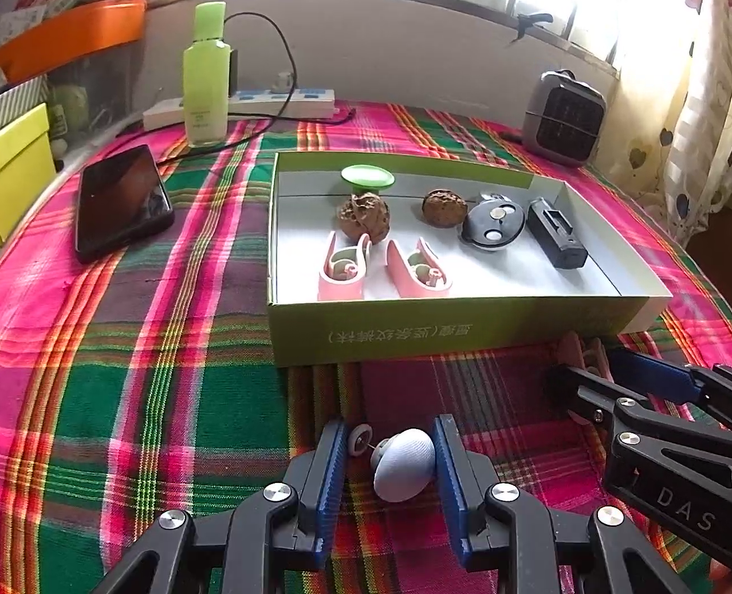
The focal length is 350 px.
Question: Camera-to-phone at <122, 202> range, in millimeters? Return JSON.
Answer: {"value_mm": 206}

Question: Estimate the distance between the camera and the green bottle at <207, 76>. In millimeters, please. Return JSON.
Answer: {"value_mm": 263}

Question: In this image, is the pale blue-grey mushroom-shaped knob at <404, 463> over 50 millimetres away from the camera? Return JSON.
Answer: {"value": true}

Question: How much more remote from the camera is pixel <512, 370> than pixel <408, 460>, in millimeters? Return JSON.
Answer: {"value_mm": 58}

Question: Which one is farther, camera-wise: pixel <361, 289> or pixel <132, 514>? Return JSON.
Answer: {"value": "pixel <361, 289>"}

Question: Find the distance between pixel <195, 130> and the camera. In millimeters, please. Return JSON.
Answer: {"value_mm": 294}

